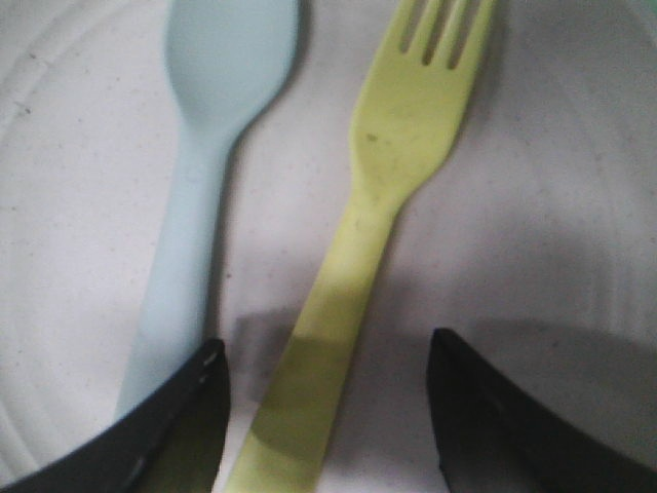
Camera distance of pixel (559, 75)? Approx. 12 cm
Compare the depth of pixel (170, 458) and pixel (257, 269). Which is farther? Pixel (257, 269)
Give an estimate of the distance between pixel (394, 261) and the fork seen at (382, 195). Approx. 2 cm
Find the depth of the fork seen at (382, 195). Approx. 12 cm
Pixel (332, 382) is it farther from camera than pixel (567, 435)? Return a boolean. True
For this image, determine the depth of pixel (263, 128). Approx. 13 cm
what is distance of pixel (394, 261) to the camera Approx. 13 cm
I'd like to know the distance between pixel (263, 128) and pixel (567, 435). Approx. 9 cm
